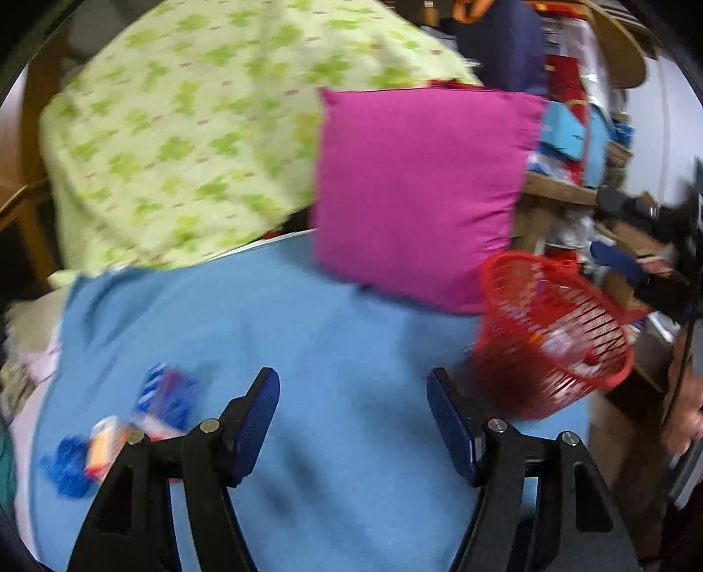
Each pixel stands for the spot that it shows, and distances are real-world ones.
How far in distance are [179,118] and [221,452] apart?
1.025 m

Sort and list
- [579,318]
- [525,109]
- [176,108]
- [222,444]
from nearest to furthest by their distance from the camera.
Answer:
1. [222,444]
2. [525,109]
3. [579,318]
4. [176,108]

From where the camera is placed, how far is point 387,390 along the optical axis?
0.324m

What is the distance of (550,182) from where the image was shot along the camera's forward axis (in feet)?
1.263

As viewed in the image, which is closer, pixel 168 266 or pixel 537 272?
pixel 537 272

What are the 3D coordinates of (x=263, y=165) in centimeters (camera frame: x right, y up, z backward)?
(-28.9, 45.3, -78.5)

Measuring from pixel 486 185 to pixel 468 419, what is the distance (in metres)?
0.305

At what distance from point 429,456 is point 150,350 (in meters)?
0.472

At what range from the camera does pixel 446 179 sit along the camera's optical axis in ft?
0.990

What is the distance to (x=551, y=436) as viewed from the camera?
250 millimetres

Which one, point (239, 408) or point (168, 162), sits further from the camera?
point (168, 162)

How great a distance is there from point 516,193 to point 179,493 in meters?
0.549

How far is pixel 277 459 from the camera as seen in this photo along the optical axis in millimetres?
246

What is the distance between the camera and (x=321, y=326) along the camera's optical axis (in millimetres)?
413

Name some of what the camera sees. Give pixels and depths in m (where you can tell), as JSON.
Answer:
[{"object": "cluttered wooden shelf", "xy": [571, 189]}, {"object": "red slatted basket", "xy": [558, 326], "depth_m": 0.328}, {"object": "green patterned blanket", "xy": [198, 132], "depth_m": 0.678}, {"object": "blue sheet", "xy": [308, 335], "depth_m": 0.401}, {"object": "blue scrap", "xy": [66, 467]}, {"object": "pink cushion", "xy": [418, 189], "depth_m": 0.326}]

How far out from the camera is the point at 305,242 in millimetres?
706

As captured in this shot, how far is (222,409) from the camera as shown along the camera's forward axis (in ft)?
0.967

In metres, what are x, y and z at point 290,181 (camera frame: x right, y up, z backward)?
(-0.187, 0.378, -0.777)
